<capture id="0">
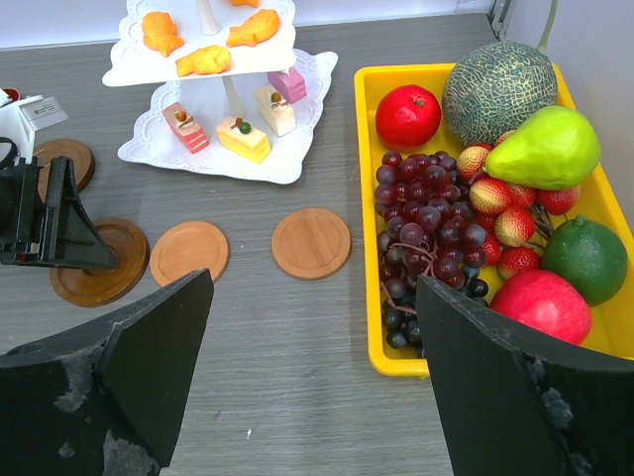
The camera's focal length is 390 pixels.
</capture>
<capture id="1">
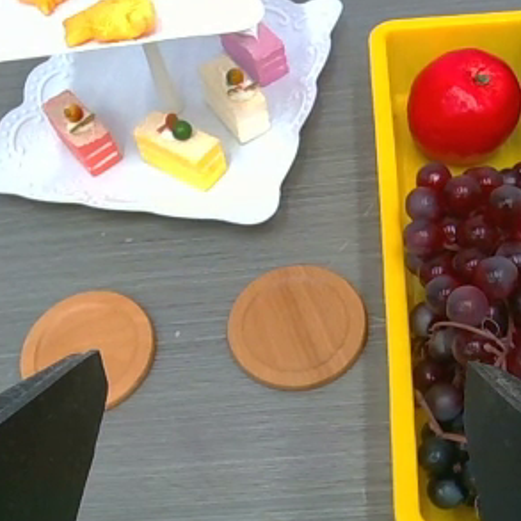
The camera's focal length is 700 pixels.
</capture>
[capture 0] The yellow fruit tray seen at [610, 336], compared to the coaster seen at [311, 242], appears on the right side in the image.
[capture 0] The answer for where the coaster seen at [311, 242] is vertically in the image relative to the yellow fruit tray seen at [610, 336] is up.
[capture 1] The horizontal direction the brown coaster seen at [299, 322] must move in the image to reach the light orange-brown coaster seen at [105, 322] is left.
